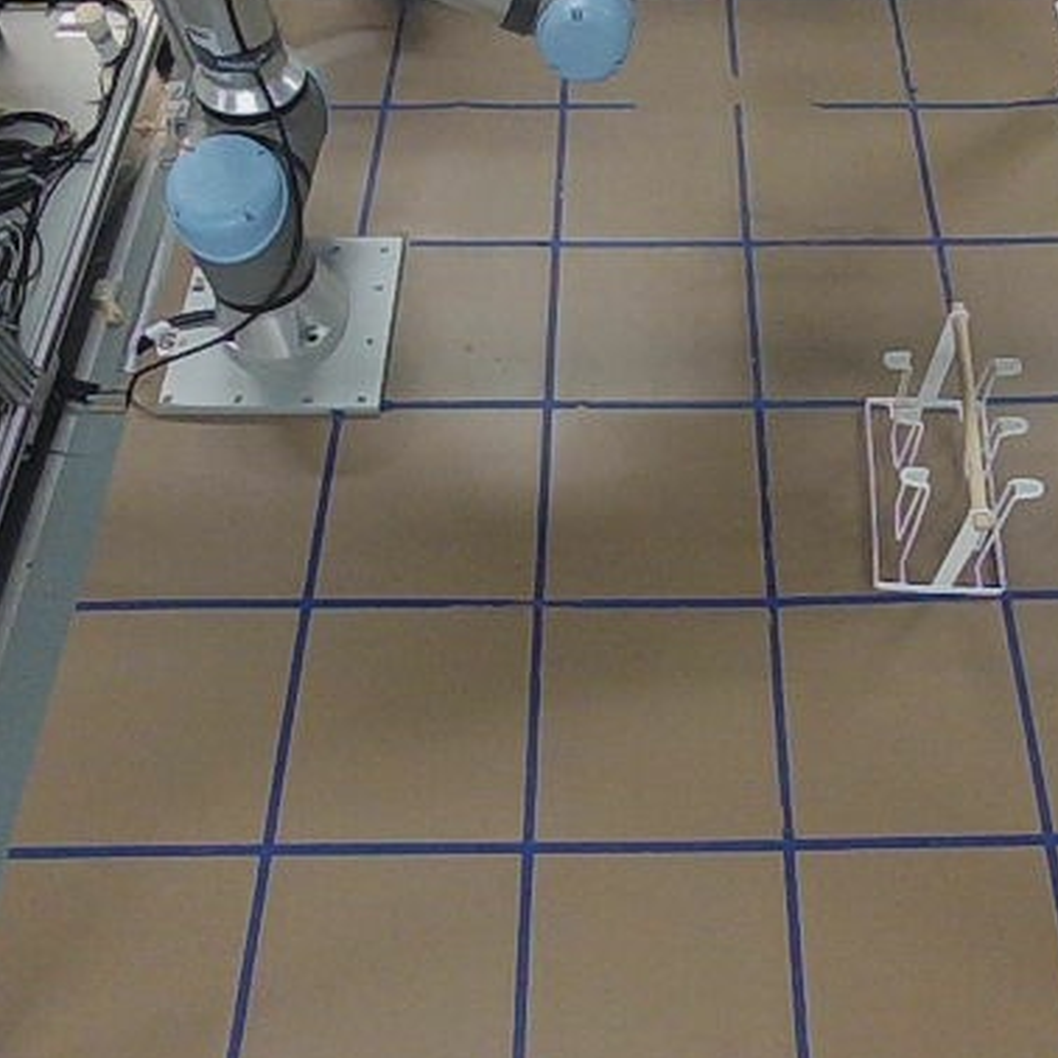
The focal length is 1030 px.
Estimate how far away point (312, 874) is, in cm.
93.5
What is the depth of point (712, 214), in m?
1.32
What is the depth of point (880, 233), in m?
1.30
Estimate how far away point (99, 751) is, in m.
0.99
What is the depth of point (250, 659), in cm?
103.2
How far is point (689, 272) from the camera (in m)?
1.27
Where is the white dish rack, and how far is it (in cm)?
(944, 508), 110.7 cm
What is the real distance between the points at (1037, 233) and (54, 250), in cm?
193.4
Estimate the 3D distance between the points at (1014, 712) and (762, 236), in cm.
64.0
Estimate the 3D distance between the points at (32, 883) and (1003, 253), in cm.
123.4
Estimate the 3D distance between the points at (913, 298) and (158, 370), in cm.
89.5
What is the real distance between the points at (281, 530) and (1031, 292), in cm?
91.4
